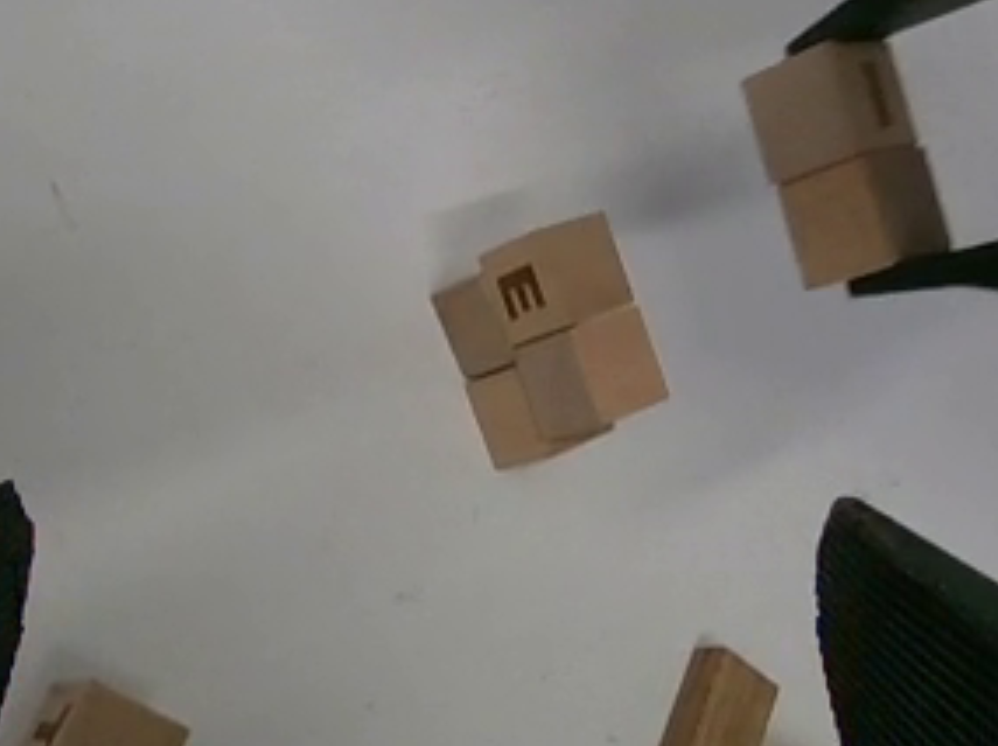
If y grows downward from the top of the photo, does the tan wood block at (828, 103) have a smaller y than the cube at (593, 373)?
Yes.
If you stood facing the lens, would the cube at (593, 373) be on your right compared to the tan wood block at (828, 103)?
Yes.
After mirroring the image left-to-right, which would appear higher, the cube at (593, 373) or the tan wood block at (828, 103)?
The tan wood block.
